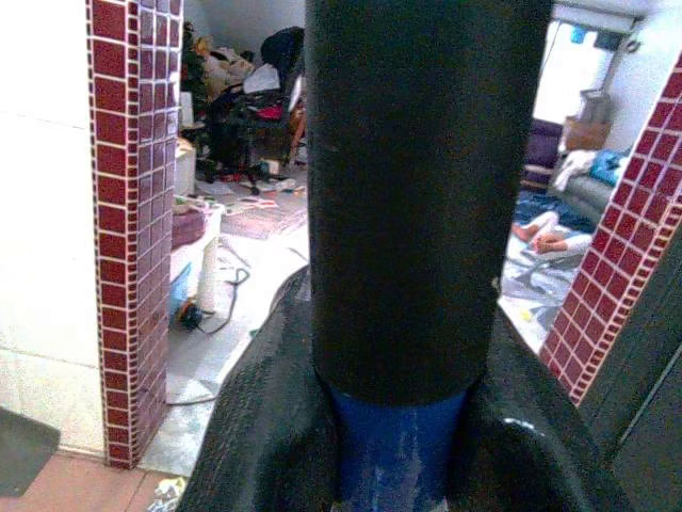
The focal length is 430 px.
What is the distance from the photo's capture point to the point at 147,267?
2.675ft

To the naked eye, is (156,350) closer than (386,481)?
No

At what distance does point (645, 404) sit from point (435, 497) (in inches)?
39.26

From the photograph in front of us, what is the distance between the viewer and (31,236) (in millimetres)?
753

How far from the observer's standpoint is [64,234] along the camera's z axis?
0.745 metres

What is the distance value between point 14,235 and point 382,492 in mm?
907

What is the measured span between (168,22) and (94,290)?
483 millimetres

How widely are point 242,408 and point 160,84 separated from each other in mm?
776

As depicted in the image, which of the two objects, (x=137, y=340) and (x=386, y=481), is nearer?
(x=386, y=481)

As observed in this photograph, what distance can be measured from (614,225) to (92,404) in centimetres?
112.6

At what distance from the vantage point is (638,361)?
0.810 meters

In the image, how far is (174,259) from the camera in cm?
103.7

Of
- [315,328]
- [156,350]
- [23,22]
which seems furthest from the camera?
[156,350]

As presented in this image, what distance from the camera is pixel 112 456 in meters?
0.948

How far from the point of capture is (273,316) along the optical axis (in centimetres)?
7.3

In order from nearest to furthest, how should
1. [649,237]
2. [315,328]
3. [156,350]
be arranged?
[315,328], [649,237], [156,350]

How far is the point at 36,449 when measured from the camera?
36.79 inches

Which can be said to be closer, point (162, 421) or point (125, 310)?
point (125, 310)

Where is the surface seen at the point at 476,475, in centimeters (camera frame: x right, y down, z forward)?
(1.9, 3.2, 6.1)

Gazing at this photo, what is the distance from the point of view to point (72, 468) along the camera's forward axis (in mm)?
939

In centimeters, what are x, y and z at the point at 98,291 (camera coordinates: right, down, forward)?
(-44.3, 7.4, 77.9)

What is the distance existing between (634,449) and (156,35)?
45.59 inches

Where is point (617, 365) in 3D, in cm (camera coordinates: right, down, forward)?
(52.2, 21.8, 82.1)
